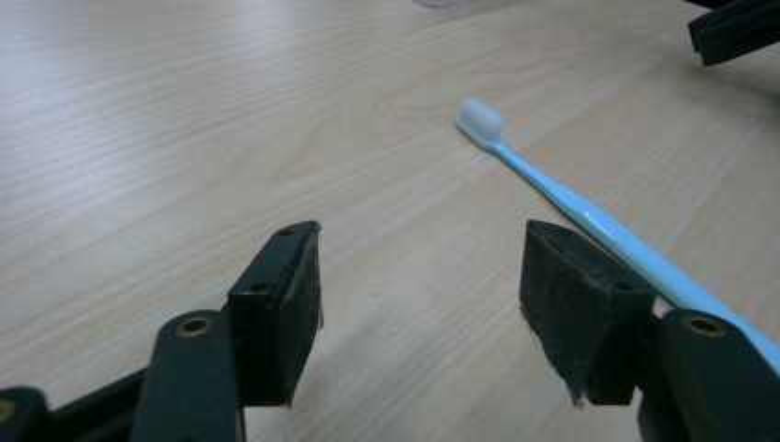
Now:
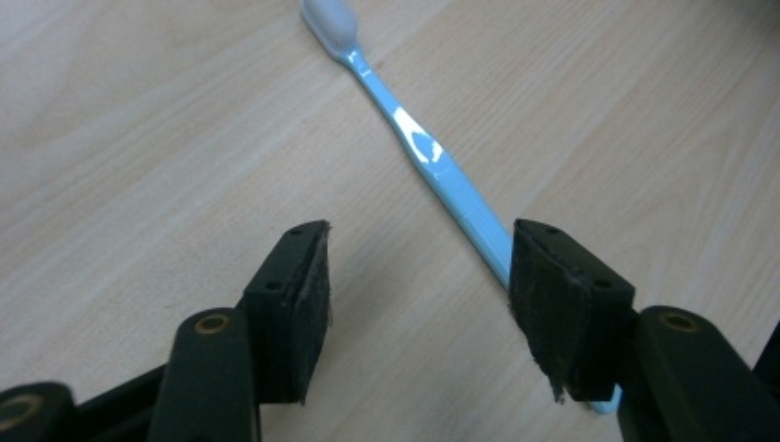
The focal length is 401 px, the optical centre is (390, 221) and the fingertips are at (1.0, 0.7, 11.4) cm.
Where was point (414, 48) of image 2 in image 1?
[542, 146]
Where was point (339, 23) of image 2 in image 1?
[493, 120]
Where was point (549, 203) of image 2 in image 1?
[689, 247]
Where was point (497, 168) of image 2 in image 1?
[632, 220]
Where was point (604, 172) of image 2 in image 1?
[731, 233]
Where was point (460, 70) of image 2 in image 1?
[579, 160]
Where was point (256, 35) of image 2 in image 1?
[426, 134]
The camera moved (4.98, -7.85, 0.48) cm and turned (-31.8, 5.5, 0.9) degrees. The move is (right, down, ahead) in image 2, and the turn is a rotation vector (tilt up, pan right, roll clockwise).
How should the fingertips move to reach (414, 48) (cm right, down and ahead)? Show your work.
In image 1: (542, 146)
Lens distortion: small
Without the rotation = (542, 146) rotated by (31.8, -5.5, -0.9) degrees = (536, -139)
Shift in y = -139 − 48 = -187 px
Pixels from centre = -139 − 221 = -360 px
Depth = (focal length × move down − pixels from centre × move ahead) ÷ shift = (401 × (-7.85) − (-360) × 0.48) ÷ (-187) = (-3147.85 − (-172.8)) ÷ (-187) = -2975.05 ÷ (-187) = 15.9 cm
Right of the camera = (x − centre x) × depth ÷ focal length = (414 − 390) × 15.9 ÷ 401 = 1.0 cm
Down from the camera = (y − centre y) × depth ÷ focal length = (48 − 221) × 15.9 ÷ 401 = -6.9 cm
Offset = (right, down, depth) − fingertips = (1.0, -6.9, 15.9) − (1.0, 0.7, 11.4) = (0.0, -7.6, 4.5) cm
Between the fingers? no
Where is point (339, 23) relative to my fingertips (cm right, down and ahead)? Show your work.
In image 1: (493, 120)
Lens distortion: small
Without the rotation = (493, 120) rotated by (31.8, -5.5, -0.9) degrees = (479, -188)
Shift in y = -188 − 23 = -211 px
Pixels from centre = -188 − 221 = -409 px
Depth = (focal length × move down − pixels from centre × move ahead) ÷ shift = (401 × (-7.85) − (-409) × 0.48) ÷ (-211) = (-3147.85 − (-196.32)) ÷ (-211) = -2951.53 ÷ (-211) = 14.0 cm
Right of the camera = (x − centre x) × depth ÷ focal length = (339 − 390) × 14.0 ÷ 401 = -1.8 cm
Down from the camera = (y − centre y) × depth ÷ focal length = (23 − 221) × 14.0 ÷ 401 = -6.9 cm
Offset = (right, down, depth) − fingertips = (-1.8, -6.9, 14.0) − (1.0, 0.7, 11.4) = (-2.8, -7.6, 2.6) cm
Between the fingers? no
